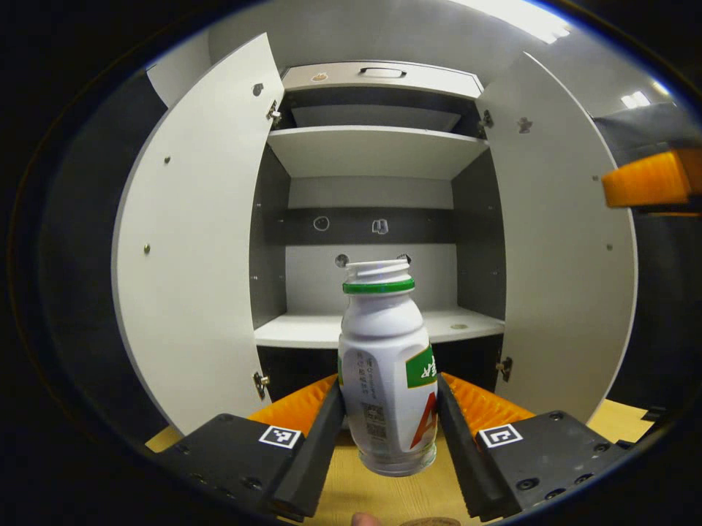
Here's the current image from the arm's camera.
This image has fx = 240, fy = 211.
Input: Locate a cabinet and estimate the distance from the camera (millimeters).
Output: (376, 219), 637 mm
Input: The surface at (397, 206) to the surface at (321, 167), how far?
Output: 249 mm or so.
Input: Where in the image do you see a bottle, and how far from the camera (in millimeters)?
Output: (387, 369), 102 mm
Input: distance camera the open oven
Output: I can't tell, because I don't see any open oven.
